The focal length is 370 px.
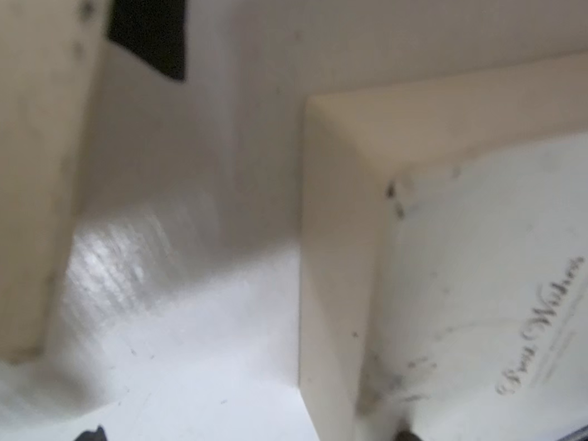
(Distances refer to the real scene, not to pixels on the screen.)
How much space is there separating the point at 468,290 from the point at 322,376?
42mm

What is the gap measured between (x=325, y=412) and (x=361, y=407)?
22 millimetres

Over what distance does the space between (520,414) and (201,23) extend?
12.2 centimetres

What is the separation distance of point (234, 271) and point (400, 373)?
0.137 feet

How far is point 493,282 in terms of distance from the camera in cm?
7.4

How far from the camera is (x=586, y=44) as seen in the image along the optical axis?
0.309 ft

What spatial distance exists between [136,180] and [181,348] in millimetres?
47

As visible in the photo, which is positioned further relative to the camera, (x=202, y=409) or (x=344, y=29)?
(x=202, y=409)

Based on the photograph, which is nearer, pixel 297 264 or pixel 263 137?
pixel 263 137

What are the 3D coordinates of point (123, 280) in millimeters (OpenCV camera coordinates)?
(-39, 13, 80)

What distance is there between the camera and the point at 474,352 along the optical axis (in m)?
0.084

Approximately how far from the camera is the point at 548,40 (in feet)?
0.295

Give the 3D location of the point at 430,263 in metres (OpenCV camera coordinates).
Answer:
(0.022, 0.007, 0.065)

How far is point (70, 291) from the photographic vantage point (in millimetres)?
77

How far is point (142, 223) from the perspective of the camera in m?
0.075

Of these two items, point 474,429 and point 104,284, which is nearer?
point 104,284

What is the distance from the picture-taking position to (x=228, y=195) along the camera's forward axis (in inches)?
3.13

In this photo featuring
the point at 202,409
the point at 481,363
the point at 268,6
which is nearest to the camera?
the point at 268,6

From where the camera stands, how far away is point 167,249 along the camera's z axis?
8.1 cm

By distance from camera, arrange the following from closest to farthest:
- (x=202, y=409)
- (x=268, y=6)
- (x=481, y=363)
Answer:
1. (x=268, y=6)
2. (x=481, y=363)
3. (x=202, y=409)

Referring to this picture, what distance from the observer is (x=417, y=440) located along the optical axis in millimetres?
90

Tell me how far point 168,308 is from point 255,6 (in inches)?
2.53

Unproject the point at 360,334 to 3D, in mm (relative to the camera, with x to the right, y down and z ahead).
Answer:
(12, 20, 71)
